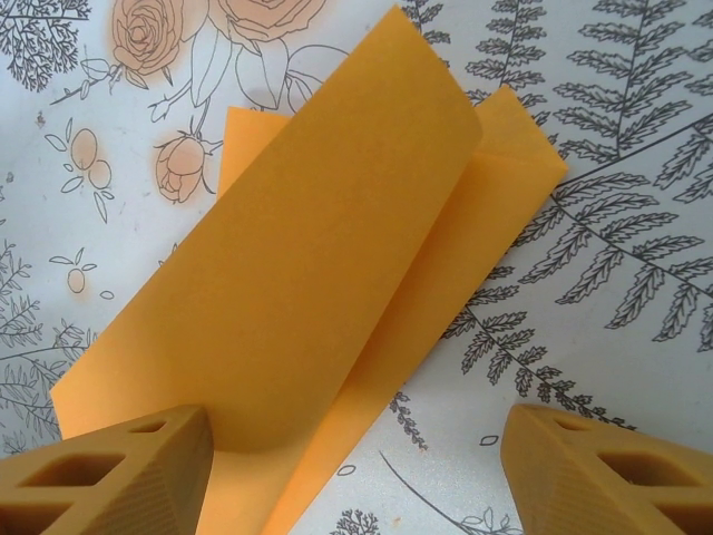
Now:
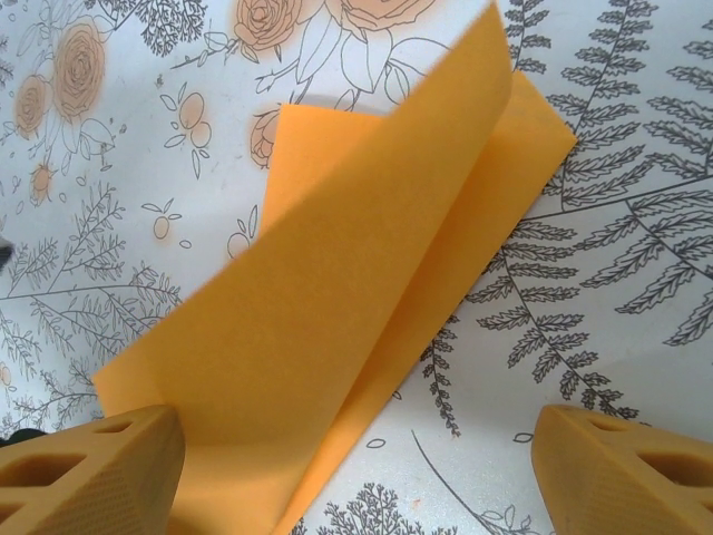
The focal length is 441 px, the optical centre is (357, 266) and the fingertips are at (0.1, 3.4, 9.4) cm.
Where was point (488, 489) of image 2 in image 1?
[464, 496]
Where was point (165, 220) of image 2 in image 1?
[79, 272]
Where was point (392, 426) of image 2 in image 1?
[359, 450]
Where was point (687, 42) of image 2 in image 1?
[581, 26]
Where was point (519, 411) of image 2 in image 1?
[482, 415]
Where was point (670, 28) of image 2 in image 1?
[562, 12]
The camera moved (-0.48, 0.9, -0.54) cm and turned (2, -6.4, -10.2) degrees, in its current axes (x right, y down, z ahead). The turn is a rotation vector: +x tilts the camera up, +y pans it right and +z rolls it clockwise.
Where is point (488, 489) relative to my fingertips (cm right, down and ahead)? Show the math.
In image 1: (464, 496)
Lens distortion: small
Corrected for the turn = (464, 496) rotated by (-2, 6.4, 10.2) degrees = (474, 544)
Disparity in y = 544 - 489 = 55 px
Pixels from centre = 544 - 266 = 278 px
Depth = (focal length * move down - pixels from centre * move ahead) / disparity = (441 * 0.9 - 278 * (-0.54)) / 55 = (396.9 - (-150.12)) / 55 = 547.02 / 55 = 9.9 cm
Right of the camera = (x - centre x) * depth / focal length = (488 - 357) * 9.9 / 441 = 2.9 cm
Down from the camera = (y - centre y) * depth / focal length = (489 - 266) * 9.9 / 441 = 5.0 cm
From the fingertips = (right, down, depth) - fingertips = (2.9, 5.0, 9.9) - (0.1, 3.4, 9.4) = (2.8, 1.6, 0.5) cm
Is that point where the fingertips would close? maybe
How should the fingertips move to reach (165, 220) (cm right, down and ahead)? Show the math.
In image 1: (79, 272)
Lens distortion: small
Corrected for the turn = (79, 272) rotated by (-2, 6.4, 10.2) degrees = (145, 244)
Disparity in y = 244 - 220 = 24 px
Pixels from centre = 244 - 266 = -22 px
Depth = (focal length * move down - pixels from centre * move ahead) / disparity = (441 * 0.9 - (-22) * (-0.54)) / 24 = (396.9 - 11.88) / 24 = 385.02 / 24 = 16.0 cm
Right of the camera = (x - centre x) * depth / focal length = (165 - 357) * 16.0 / 441 = -7.0 cm
Down from the camera = (y - centre y) * depth / focal length = (220 - 266) * 16.0 / 441 = -1.7 cm
From the fingertips = (right, down, depth) - fingertips = (-7.0, -1.7, 16.0) - (0.1, 3.4, 9.4) = (-7.1, -5.1, 6.6) cm
Is that point where the fingertips would close? no
